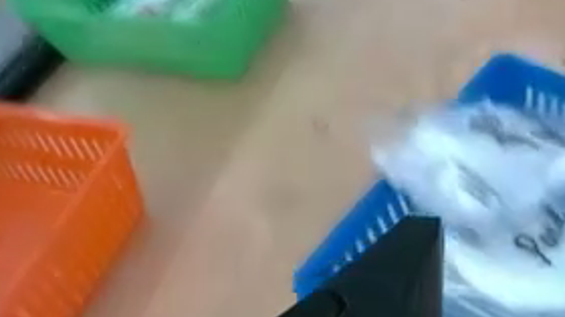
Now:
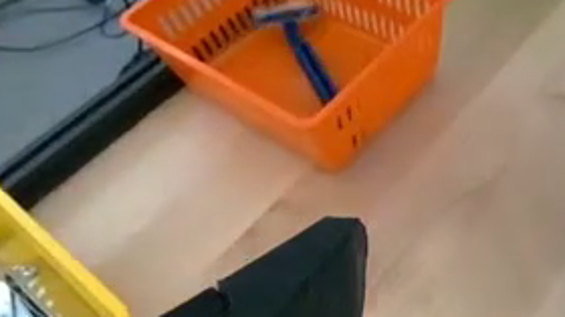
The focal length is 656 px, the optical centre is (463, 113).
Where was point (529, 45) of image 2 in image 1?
[242, 150]
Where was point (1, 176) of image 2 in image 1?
out of view
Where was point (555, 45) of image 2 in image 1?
[269, 143]
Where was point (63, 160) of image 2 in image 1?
out of view
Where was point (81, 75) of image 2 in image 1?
out of view
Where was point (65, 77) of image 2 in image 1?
out of view
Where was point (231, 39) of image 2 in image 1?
out of view
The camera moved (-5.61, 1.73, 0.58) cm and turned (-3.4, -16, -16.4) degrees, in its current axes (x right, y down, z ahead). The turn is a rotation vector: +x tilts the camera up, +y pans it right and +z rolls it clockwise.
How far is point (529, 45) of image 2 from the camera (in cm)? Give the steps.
Match in image 1: (242, 150)
Lens distortion: small
With the camera's turn undone = (242, 150) rotated by (3.4, 16, 16.4) degrees = (435, 75)
Shift in x = 435 − 529 = -94 px
Pixels from centre = 435 − 463 = -28 px
Depth = (focal length × move right − pixels from centre × move ahead) ÷ shift = (656 × (-5.61) − (-28) × 0.58) ÷ (-94) = (-3680.16 − (-16.24)) ÷ (-94) = -3663.92 ÷ (-94) = 39.0 cm
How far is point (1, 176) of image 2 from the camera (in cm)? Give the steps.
Match in image 1: out of view, so can't triangulate
Depth ≈ 33.5 cm
